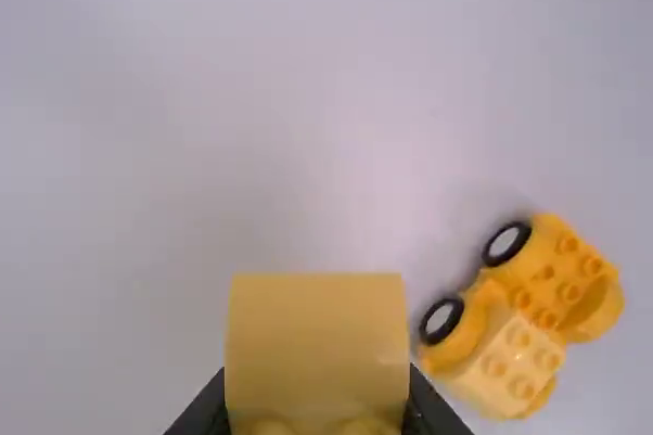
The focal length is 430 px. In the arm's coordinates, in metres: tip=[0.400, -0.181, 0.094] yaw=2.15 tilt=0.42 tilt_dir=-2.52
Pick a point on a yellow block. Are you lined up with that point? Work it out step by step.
Yellow block: pixel (317, 342)
Where the gripper would land: (317, 385)
Gap right in the picture ≈ 0.000 m
Gap up in the picture ≈ 0.016 m
Picture right, in the arm's axes = (cos(yaw), sin(yaw)) = (cos(2.15), sin(2.15)) = (-0.547, 0.837)
Picture up, in the arm's axes = (-sin(yaw), cos(yaw)) = (-0.837, -0.547)
Move = gap right × picture right + gap up × picture up = 0.000 × (-0.547, 0.837) + 0.016 × (-0.837, -0.547) = (-0.013, -0.009) m
Goal = tip + move = (0.400, -0.181) + (-0.013, -0.009) = (0.387, -0.190) m
Length of the move = √((-0.013)² + (-0.009)²) = 0.016 m
Lined up (within 0.02 m)? 0.016 < 0.02, so yes
